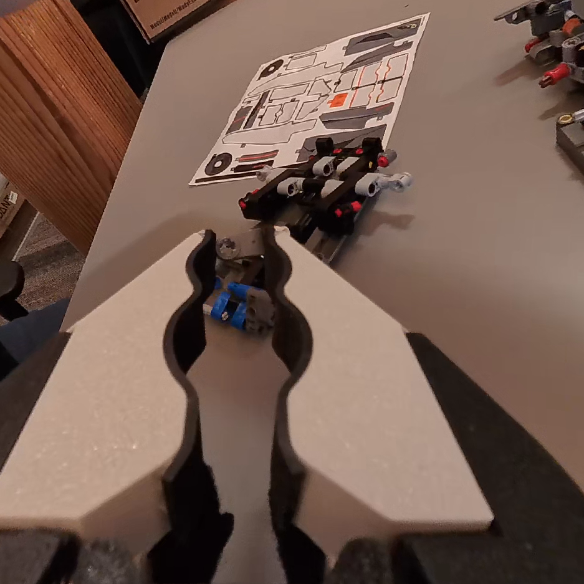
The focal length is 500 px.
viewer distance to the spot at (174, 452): 0.070 m.
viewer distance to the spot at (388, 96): 0.335 m.
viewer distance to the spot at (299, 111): 0.373 m.
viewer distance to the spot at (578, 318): 0.195 m.
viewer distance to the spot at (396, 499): 0.068 m.
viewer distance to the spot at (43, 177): 0.686 m.
